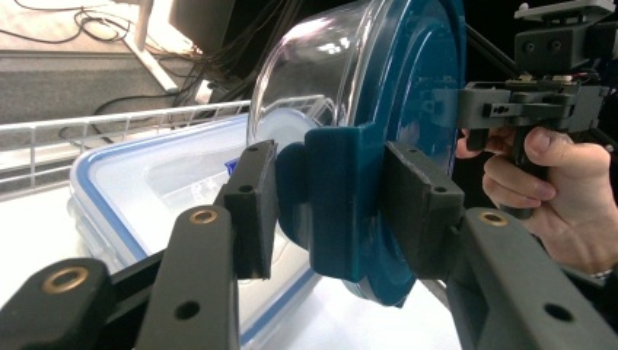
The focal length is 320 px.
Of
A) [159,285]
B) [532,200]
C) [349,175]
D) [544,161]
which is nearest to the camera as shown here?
[159,285]

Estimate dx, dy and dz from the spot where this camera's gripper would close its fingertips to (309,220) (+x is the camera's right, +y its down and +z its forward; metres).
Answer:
(-0.010, 0.015, 0.007)

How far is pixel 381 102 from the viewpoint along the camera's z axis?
0.107 meters

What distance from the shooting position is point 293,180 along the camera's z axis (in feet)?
0.383

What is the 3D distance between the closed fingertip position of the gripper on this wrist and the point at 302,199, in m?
0.016

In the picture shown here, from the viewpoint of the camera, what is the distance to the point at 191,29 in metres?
1.907

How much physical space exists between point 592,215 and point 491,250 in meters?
0.252

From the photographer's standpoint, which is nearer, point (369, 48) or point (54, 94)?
point (369, 48)

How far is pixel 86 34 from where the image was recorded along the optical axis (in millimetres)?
1664

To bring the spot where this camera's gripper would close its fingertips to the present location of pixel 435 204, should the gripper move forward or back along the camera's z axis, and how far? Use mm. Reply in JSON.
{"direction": "back", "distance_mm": 32}

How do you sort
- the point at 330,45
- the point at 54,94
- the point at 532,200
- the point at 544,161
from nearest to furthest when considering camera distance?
the point at 330,45 → the point at 544,161 → the point at 532,200 → the point at 54,94

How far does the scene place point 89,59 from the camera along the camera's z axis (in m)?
1.555

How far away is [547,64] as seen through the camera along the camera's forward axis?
23.6 centimetres

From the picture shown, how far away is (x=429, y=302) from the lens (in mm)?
617

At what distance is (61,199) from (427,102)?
16.94 inches

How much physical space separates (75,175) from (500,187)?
0.292 metres

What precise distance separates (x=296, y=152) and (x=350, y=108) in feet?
0.080

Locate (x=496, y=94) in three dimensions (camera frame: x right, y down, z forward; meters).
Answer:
(0.113, -0.049, 0.190)

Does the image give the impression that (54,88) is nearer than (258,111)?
No

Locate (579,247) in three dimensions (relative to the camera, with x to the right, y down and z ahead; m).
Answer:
(0.224, 0.059, 0.260)

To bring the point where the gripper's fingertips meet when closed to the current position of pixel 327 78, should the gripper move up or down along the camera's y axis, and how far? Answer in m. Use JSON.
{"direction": "up", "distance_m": 0.040}

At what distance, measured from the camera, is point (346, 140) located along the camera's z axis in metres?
0.099

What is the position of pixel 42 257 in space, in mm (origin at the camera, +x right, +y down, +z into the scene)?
(-286, 88, 337)

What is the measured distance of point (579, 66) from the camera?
22.3 cm

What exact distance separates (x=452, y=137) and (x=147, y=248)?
184 mm

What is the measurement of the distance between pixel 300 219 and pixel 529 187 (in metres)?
0.209

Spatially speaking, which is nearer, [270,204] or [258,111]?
[270,204]
